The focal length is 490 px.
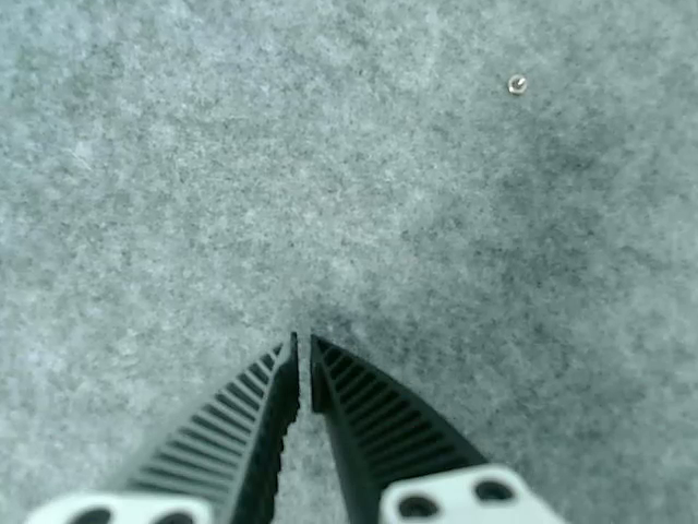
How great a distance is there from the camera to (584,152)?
0.473 ft

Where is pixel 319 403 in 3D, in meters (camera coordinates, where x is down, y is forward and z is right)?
(0.033, 0.114, -0.007)

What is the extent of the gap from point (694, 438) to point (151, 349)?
161 mm

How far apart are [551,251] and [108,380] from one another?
0.13 m

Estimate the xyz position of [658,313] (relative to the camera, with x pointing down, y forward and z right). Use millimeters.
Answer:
(15, 146, 92)

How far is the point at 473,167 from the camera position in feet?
0.46

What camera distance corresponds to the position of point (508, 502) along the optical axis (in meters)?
0.07

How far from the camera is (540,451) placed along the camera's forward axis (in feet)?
0.47

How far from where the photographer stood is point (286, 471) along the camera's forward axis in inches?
5.45

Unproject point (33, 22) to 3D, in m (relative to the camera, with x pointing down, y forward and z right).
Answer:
(-0.064, 0.132, -0.084)

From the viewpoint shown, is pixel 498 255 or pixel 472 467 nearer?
pixel 472 467

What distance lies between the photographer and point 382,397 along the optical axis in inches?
3.97

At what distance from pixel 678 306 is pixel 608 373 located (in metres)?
0.03

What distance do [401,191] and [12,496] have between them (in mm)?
135

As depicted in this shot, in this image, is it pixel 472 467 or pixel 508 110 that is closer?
pixel 472 467

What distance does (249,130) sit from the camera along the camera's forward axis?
0.14 meters

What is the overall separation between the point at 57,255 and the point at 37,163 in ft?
0.08

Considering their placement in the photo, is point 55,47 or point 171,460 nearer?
point 171,460

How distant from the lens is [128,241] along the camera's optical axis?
13.5cm

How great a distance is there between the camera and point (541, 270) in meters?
0.14
